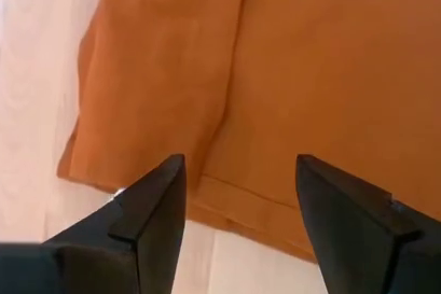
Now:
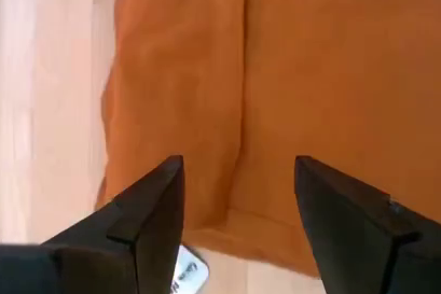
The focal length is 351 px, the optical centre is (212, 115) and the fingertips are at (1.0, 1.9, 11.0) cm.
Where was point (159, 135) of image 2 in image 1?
[140, 89]
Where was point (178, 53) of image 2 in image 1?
[170, 4]
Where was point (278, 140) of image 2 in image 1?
[265, 109]
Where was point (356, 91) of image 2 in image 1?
[350, 67]
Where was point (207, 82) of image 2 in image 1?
[197, 39]
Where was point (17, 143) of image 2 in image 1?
out of view
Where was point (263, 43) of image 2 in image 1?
[261, 6]
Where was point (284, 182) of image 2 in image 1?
[265, 153]
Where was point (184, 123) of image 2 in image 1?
[168, 78]
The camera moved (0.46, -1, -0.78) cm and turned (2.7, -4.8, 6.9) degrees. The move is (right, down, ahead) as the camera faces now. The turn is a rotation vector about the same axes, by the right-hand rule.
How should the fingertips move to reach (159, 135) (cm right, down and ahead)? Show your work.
In image 1: (140, 89)
Lens distortion: small
With the camera's turn undone = (140, 89) rotated by (-2.7, 4.8, -6.9) degrees = (169, 113)
Parallax in y = 113 - 135 = -22 px
Pixels from centre = 113 - 115 = -2 px
Depth = (focal length × move down - pixels from centre × move ahead) / parallax = (351 × (-1) - (-2) × (-0.78)) / (-22) = (-351 - 1.56) / (-22) = -352.56 / (-22) = 16.0 cm
Right of the camera = (x - centre x) × depth / focal length = (159 - 212) × 16.0 / 351 = -2.4 cm
Down from the camera = (y - centre y) × depth / focal length = (135 - 115) × 16.0 / 351 = 0.9 cm
Offset = (right, down, depth) - fingertips = (-2.4, 0.9, 16.0) - (1.0, 1.9, 11.0) = (-3.4, -1.0, 5.0) cm
Between the fingers? no
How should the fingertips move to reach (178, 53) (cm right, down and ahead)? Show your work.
In image 1: (170, 4)
Lens distortion: small
With the camera's turn undone = (170, 4) rotated by (-2.7, 4.8, -6.9) degrees = (188, 27)
Parallax in y = 27 - 53 = -26 px
Pixels from centre = 27 - 115 = -88 px
Depth = (focal length × move down - pixels from centre × move ahead) / parallax = (351 × (-1) - (-88) × (-0.78)) / (-26) = (-351 - 68.64) / (-26) = -419.64 / (-26) = 16.1 cm
Right of the camera = (x - centre x) × depth / focal length = (178 - 212) × 16.1 / 351 = -1.6 cm
Down from the camera = (y - centre y) × depth / focal length = (53 - 115) × 16.1 / 351 = -2.8 cm
Offset = (right, down, depth) - fingertips = (-1.6, -2.8, 16.1) - (1.0, 1.9, 11.0) = (-2.6, -4.7, 5.1) cm
Between the fingers? no
